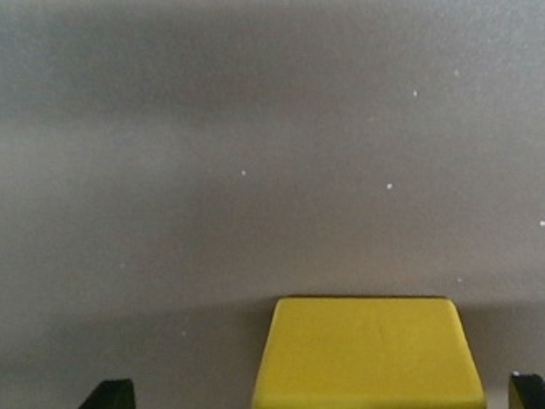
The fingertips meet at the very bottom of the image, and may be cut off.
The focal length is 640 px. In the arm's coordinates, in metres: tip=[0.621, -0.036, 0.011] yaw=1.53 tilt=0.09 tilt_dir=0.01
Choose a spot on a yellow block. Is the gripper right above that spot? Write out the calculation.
Yellow block: at (370, 399)
Spot straight below the gripper: (323, 391)
Error right in the image: about 0.011 m
Error up in the image: about 0.015 m
Image right, in the arm's axes = (cos(yaw), sin(yaw)) = (cos(1.53), sin(1.53)) = (0.041, 0.999)
Image up, in the arm's axes = (-sin(yaw), cos(yaw)) = (-0.999, 0.041)
Move = error right * image right + error up * image up = 0.011 * (0.041, 0.999) + 0.015 * (-0.999, 0.041) = (-0.015, 0.012) m
Target = tip + move = (0.621, -0.036) + (-0.015, 0.012) = (0.606, -0.024) m
Distance to move = sqrt((-0.015)^2 + 0.012^2) = 0.019 m
Lined up (within 0.02 m)? 0.019 < 0.02, so yes
